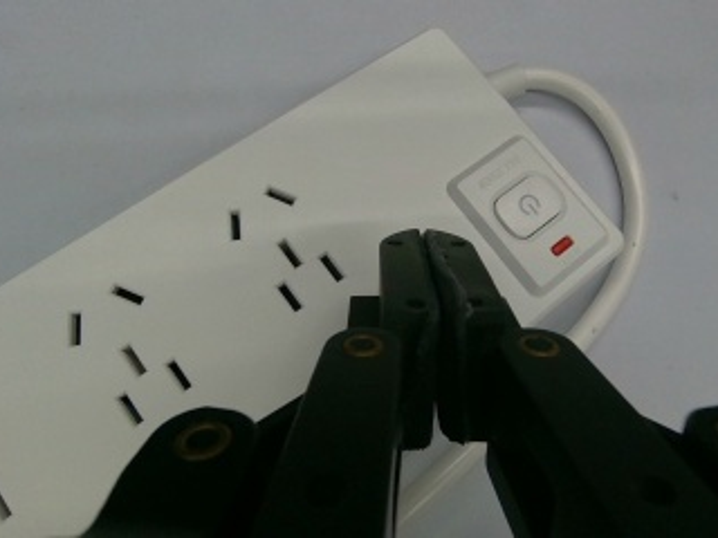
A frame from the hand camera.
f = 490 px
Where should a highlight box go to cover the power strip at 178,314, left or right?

Left.

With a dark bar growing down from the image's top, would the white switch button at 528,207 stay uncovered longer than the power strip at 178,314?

No.

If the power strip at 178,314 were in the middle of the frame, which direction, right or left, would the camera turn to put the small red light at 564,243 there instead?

Right.

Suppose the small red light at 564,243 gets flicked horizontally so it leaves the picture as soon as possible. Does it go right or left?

Right.

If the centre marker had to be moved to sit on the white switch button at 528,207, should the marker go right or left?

Right.

